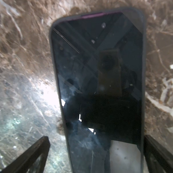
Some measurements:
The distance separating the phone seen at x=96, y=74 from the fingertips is 6 cm.
